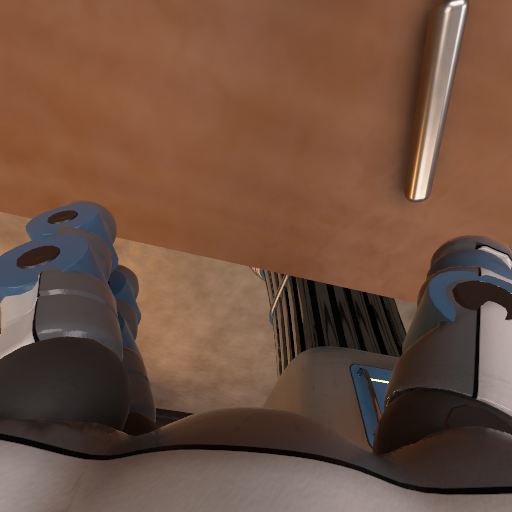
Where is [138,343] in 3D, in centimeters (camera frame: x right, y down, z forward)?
(-78.0, 58.1, 184.9)

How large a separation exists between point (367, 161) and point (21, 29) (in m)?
0.278

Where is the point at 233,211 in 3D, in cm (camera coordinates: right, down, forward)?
(-2.3, -4.5, 27.9)

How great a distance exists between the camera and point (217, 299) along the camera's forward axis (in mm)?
1558

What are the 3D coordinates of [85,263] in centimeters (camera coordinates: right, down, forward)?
(-4.4, 0.2, 7.2)

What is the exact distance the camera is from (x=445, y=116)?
20.4cm

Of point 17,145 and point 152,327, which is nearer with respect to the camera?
point 17,145

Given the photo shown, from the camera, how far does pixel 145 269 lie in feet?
4.718

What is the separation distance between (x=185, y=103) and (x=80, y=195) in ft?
0.468

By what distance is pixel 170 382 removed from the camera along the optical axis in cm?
215.6

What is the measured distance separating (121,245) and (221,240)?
1212mm

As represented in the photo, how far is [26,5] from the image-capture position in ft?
0.617

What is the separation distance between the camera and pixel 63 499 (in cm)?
3.2

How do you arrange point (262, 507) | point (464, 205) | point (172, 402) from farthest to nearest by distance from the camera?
point (172, 402)
point (464, 205)
point (262, 507)

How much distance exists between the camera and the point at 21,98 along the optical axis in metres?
0.223

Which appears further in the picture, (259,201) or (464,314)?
(259,201)

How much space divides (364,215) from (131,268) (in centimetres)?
138.6

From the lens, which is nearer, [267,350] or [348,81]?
[348,81]

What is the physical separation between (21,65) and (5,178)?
11.0 centimetres

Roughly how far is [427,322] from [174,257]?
1.383 metres

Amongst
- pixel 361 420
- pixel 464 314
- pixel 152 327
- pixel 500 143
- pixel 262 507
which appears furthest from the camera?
pixel 152 327

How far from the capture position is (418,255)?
30.5 centimetres

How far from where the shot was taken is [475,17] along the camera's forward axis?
183 millimetres
